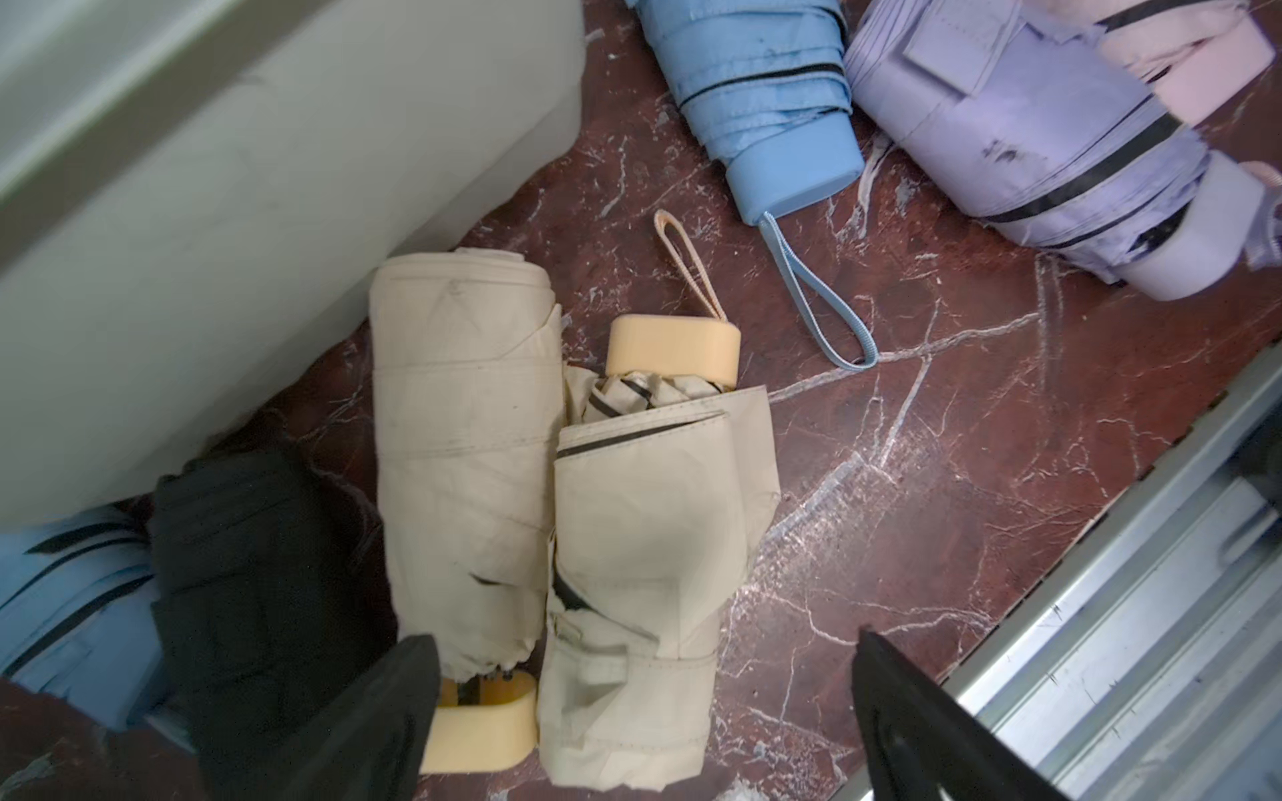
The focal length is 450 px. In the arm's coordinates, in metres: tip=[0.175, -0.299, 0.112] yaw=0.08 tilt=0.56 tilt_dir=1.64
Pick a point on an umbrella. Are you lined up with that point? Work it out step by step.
Umbrella: at (665, 446)
Where the gripper would land: (638, 573)
Error right in the picture ≈ 0.009 m
Error up in the picture ≈ 0.040 m
Picture right, in the arm's axes = (cos(yaw), sin(yaw)) = (cos(0.08), sin(0.08)) = (0.997, 0.080)
Picture up, in the arm's axes = (-sin(yaw), cos(yaw)) = (-0.080, 0.997)
Move = error right × picture right + error up × picture up = 0.009 × (0.997, 0.080) + 0.040 × (-0.080, 0.997) = (0.006, 0.041) m
Goal = tip + move = (0.175, -0.299) + (0.006, 0.041) = (0.181, -0.258) m
Distance to move = √(0.006² + 0.041²) = 0.041 m
Lined up (within 0.02 m)? 0.041 ≥ 0.02, so no
